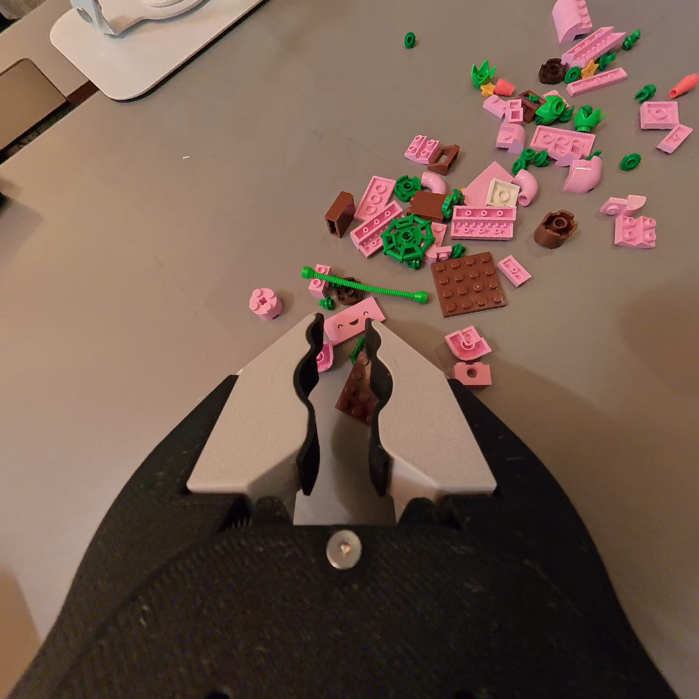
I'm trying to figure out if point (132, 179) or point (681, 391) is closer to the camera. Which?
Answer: Going with point (681, 391).
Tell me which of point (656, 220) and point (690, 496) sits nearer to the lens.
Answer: Point (690, 496) is nearer.
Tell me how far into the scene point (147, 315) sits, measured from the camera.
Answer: Its depth is about 0.184 m.
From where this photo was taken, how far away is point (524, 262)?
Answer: That's 0.159 m.
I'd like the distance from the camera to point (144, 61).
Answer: Depth: 0.248 m.
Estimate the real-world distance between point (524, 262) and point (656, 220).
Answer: About 0.070 m, straight-line.
